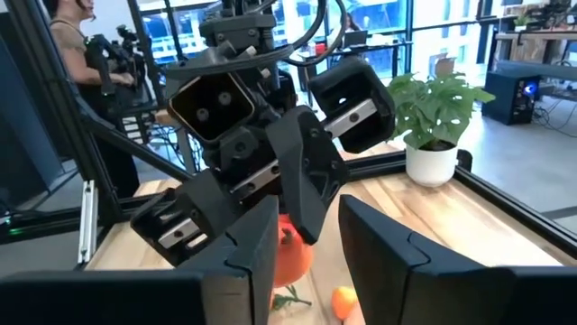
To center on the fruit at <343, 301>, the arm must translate right.
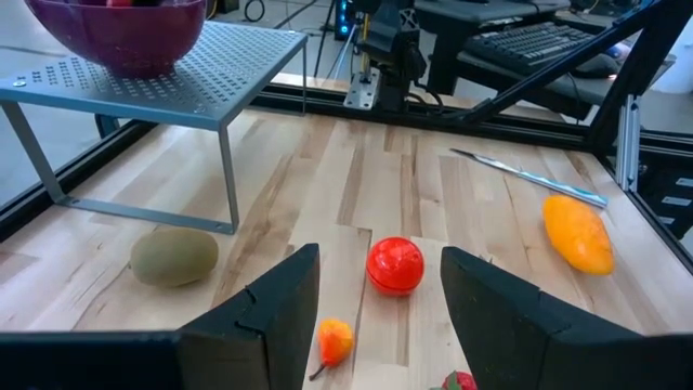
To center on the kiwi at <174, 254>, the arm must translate left.
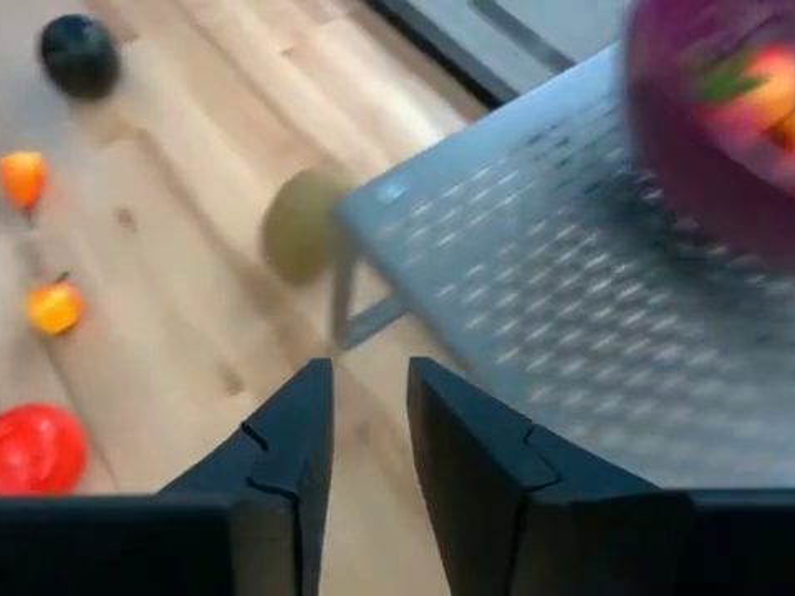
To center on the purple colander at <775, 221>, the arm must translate right.
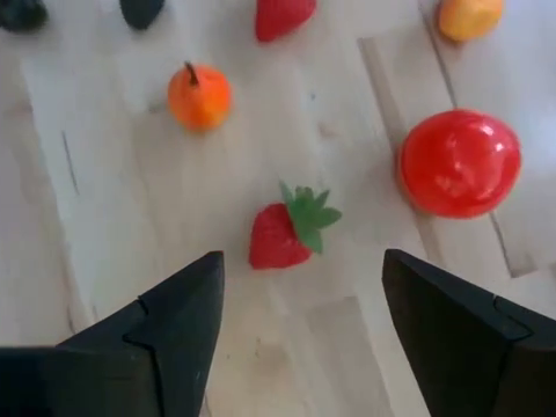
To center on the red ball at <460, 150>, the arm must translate right.
